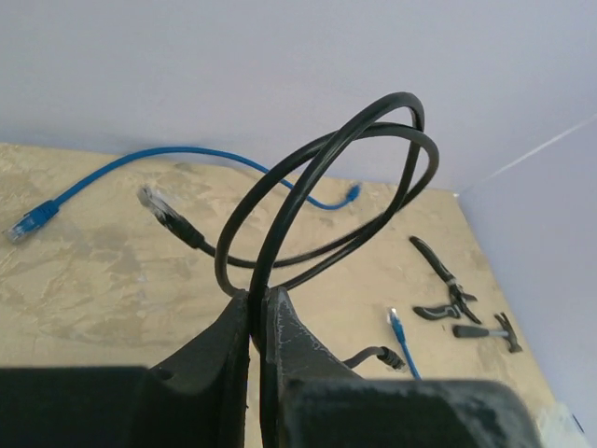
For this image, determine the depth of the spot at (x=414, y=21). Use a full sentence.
The distance between the lens and the spot at (x=414, y=21) is 0.355m.
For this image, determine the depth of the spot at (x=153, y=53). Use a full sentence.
The distance between the lens and the spot at (x=153, y=53) is 0.296m.
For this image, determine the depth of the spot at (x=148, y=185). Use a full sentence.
The distance between the lens and the spot at (x=148, y=185) is 0.378m.
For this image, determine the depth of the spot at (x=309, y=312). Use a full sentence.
The distance between the lens and the spot at (x=309, y=312) is 0.430m.
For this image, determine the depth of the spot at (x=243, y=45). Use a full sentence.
The distance between the lens and the spot at (x=243, y=45) is 0.317m.
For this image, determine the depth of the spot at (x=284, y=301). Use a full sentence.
The distance between the lens and the spot at (x=284, y=301) is 0.126m.
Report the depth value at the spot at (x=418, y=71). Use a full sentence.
The distance from the camera to the spot at (x=418, y=71) comes out to 0.423m.
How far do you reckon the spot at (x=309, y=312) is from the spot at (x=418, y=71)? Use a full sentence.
The distance of the spot at (x=309, y=312) from the spot at (x=418, y=71) is about 0.278m.
